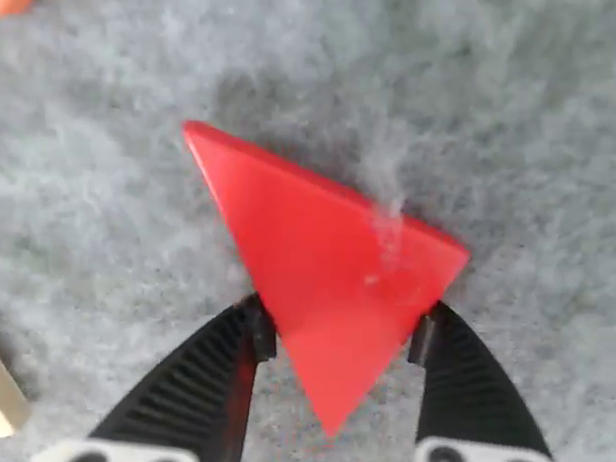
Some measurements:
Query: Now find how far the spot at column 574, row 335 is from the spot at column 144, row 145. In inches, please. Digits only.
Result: 4.6
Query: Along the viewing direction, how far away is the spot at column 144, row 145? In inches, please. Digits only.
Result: 4.0
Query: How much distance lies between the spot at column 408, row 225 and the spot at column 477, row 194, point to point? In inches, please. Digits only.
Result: 0.7
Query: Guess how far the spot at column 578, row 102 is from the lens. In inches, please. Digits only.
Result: 3.6
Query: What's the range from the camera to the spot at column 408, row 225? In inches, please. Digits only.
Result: 3.9
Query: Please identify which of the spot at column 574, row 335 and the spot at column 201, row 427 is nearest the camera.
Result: spot at column 201, row 427
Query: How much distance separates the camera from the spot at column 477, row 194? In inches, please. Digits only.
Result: 4.0
